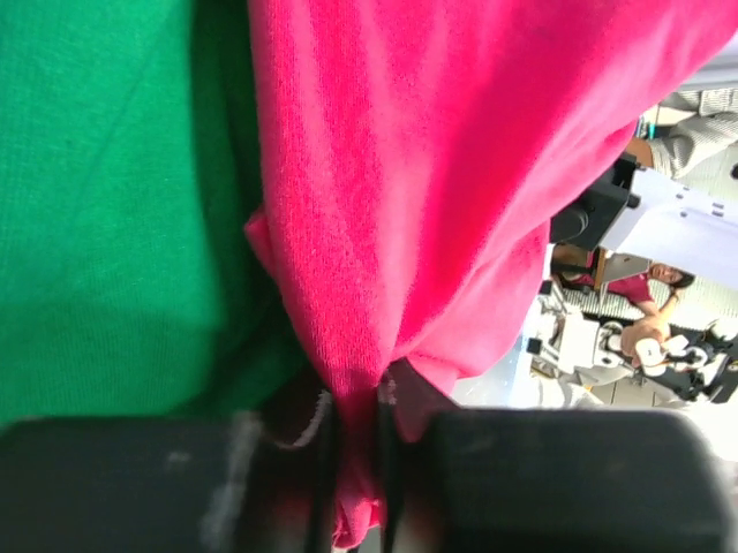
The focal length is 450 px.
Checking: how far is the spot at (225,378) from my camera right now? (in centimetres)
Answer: 10.9
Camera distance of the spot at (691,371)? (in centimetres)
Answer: 101.3
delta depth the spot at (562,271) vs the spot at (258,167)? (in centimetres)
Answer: 275.1
